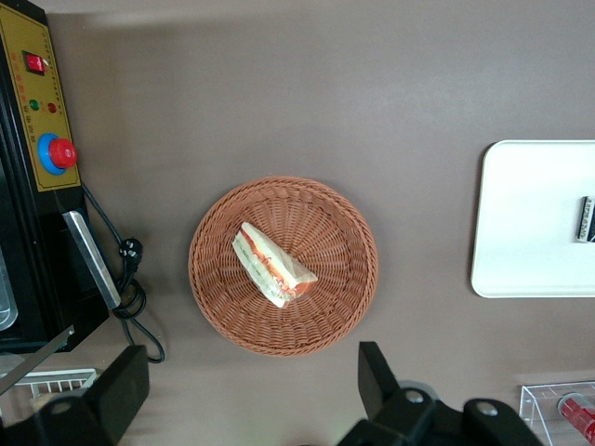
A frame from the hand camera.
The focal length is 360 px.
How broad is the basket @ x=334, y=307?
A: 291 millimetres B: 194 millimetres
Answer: A
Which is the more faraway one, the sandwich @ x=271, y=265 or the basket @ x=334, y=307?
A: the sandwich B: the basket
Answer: B
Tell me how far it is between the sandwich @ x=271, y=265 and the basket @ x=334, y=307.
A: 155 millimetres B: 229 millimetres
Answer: A
